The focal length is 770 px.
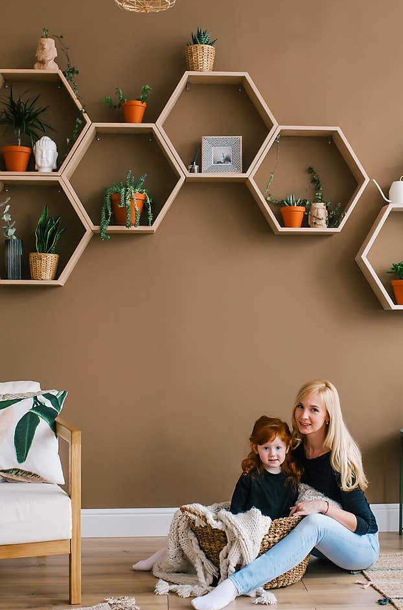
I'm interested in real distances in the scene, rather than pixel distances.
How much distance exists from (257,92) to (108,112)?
29.4 inches

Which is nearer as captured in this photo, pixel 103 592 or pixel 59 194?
pixel 103 592

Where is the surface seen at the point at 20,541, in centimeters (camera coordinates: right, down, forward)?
(-66, 86, 278)

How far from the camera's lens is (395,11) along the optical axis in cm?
401

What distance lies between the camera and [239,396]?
153 inches

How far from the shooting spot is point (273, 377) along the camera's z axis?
3.90m

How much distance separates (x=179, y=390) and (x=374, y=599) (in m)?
1.42

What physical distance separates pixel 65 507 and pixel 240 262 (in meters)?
1.61

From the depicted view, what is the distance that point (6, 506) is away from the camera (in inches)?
109

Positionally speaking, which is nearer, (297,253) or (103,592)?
(103,592)

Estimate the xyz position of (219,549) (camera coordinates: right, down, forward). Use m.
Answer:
(0.07, 0.95, 2.97)

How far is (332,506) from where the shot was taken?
310 cm

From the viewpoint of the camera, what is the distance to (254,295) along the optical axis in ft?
12.8

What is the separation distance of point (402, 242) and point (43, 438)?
82.0 inches

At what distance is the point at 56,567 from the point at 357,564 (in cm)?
128

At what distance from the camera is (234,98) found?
3929 mm

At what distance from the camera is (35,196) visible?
3.85 m

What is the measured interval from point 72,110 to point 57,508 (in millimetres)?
2021

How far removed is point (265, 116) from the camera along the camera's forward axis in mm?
3828

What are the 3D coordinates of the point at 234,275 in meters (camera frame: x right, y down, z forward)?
(0.17, -0.15, 3.90)
